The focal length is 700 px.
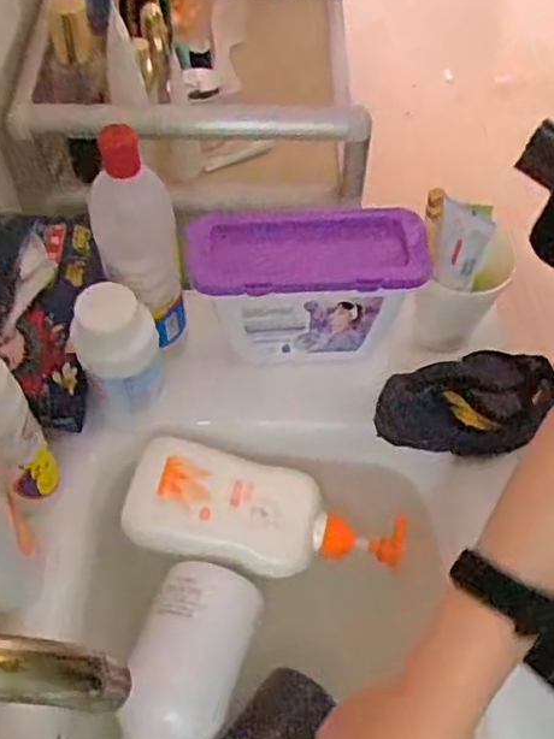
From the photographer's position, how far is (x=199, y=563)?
0.520 metres

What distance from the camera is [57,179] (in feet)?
2.316

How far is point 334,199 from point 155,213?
0.313m

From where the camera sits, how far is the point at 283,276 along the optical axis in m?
0.523

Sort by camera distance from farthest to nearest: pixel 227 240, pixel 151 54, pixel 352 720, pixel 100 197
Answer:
1. pixel 151 54
2. pixel 227 240
3. pixel 100 197
4. pixel 352 720

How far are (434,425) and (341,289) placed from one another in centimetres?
12.5

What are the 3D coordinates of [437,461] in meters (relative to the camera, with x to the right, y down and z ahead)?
(0.136, 0.078, 0.589)

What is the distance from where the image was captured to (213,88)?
0.747 m

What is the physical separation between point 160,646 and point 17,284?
29.5 centimetres

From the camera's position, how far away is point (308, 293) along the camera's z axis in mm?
532

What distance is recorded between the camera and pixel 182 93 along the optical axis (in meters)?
0.740

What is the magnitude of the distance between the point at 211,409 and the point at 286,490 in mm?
115

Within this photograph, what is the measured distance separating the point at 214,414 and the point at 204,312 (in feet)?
0.339

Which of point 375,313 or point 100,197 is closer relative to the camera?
point 100,197

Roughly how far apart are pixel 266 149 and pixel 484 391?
1.058ft

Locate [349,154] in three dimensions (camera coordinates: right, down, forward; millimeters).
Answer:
(70, -206, 687)

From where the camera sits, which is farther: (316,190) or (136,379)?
(316,190)

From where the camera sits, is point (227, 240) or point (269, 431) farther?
point (269, 431)

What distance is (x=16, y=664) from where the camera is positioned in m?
0.240

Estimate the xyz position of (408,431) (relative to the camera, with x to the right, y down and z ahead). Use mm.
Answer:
(103, 48, 543)

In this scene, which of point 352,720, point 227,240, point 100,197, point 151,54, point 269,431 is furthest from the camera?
point 151,54

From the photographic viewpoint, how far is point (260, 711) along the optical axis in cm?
48.1

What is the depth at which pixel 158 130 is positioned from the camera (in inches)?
25.87
